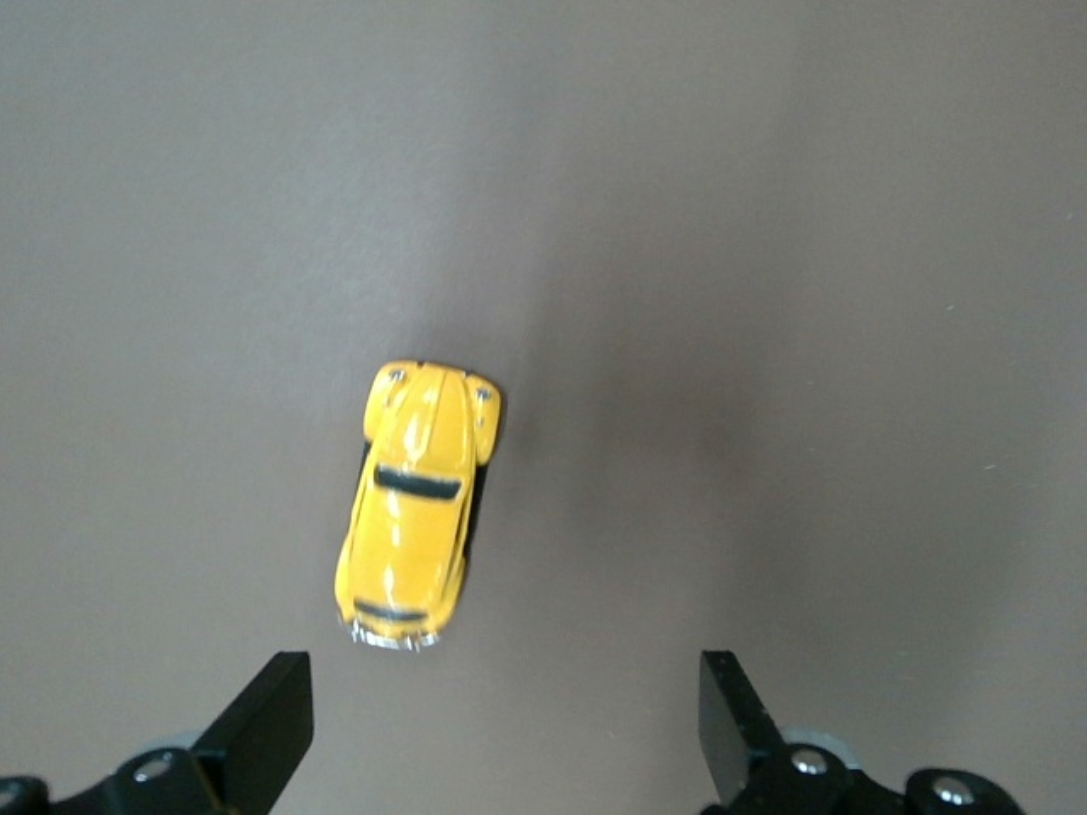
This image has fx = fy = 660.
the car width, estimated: 41 millimeters
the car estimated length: 108 millimeters
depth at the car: 232 millimeters
